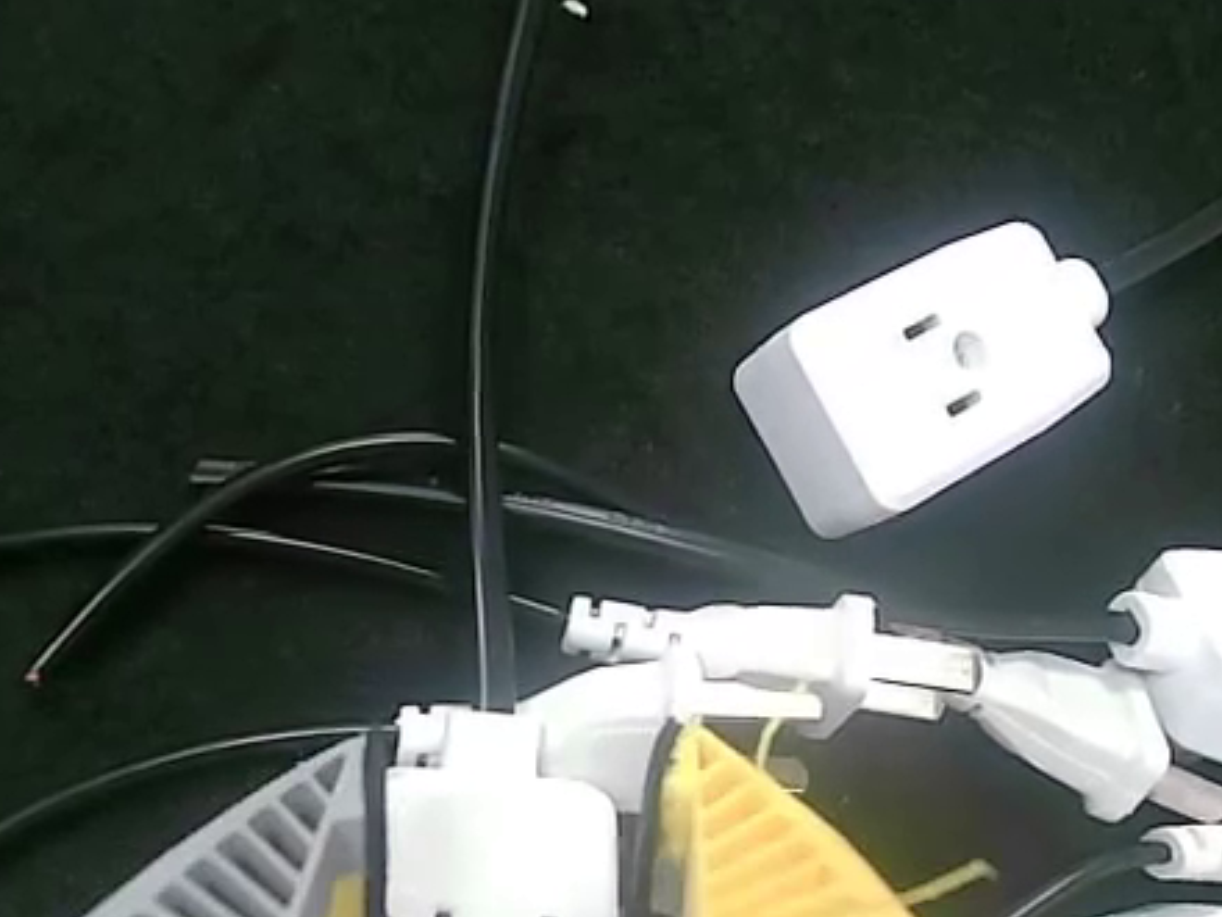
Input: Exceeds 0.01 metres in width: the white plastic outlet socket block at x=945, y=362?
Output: yep
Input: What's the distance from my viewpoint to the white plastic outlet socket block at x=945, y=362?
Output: In this image, the depth of the white plastic outlet socket block at x=945, y=362 is roughly 0.174 metres.
